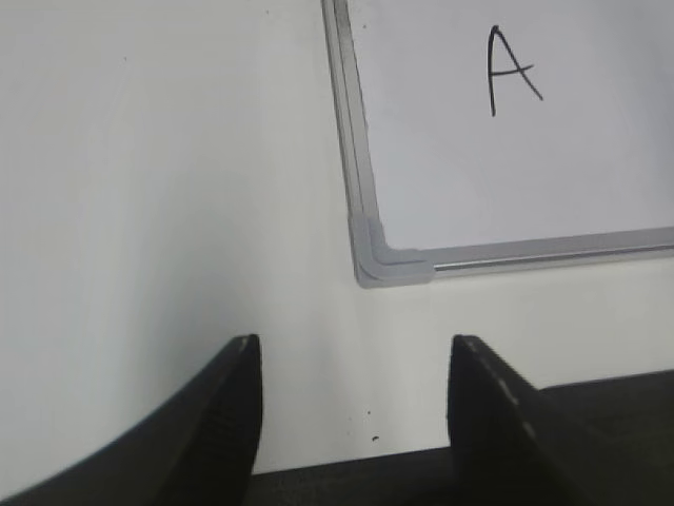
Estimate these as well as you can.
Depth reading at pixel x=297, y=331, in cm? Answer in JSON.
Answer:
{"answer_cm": 32.6}
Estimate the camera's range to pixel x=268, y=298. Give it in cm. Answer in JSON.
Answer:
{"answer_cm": 33.4}
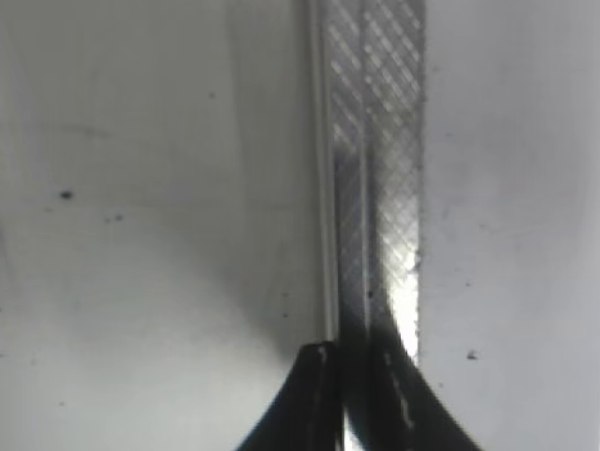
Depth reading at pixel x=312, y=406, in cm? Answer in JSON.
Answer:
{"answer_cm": 9.2}
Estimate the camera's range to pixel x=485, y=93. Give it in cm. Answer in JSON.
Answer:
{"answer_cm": 10.0}
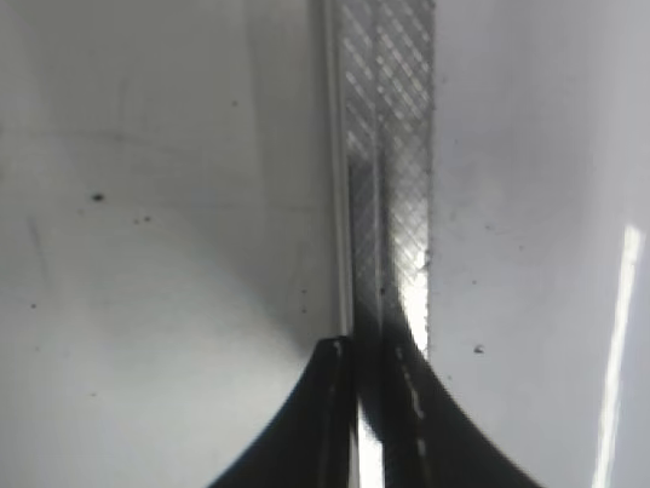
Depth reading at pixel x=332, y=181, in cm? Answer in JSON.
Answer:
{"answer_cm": 10.5}
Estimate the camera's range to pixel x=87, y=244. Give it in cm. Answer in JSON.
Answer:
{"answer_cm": 11.0}
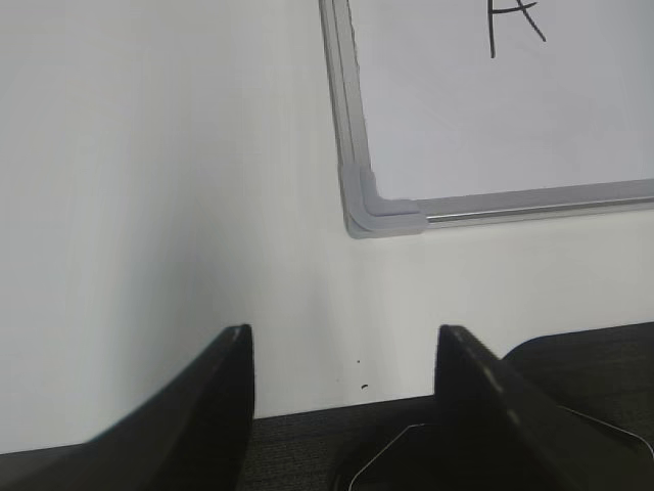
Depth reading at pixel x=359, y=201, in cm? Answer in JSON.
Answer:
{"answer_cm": 32.0}
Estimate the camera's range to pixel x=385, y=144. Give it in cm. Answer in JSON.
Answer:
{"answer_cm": 33.2}
